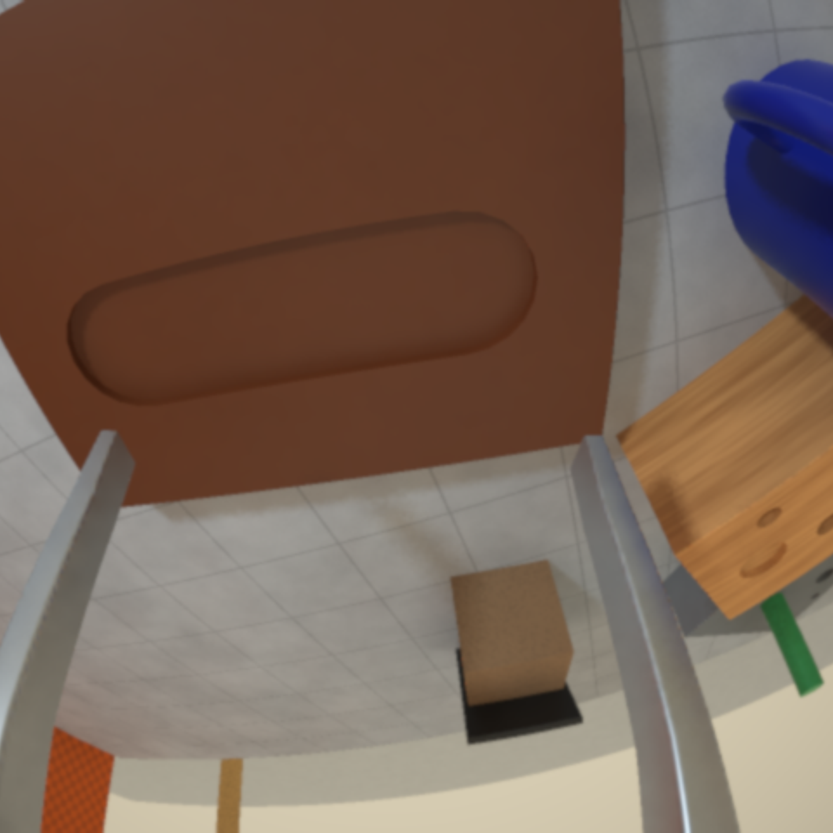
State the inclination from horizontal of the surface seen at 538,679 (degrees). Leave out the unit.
0
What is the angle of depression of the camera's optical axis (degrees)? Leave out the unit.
50
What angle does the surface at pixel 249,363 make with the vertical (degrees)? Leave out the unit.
90
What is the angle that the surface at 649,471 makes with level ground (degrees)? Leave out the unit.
90
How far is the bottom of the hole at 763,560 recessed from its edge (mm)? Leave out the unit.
4
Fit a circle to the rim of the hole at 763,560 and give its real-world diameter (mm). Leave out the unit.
23
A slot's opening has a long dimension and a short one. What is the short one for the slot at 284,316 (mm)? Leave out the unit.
44
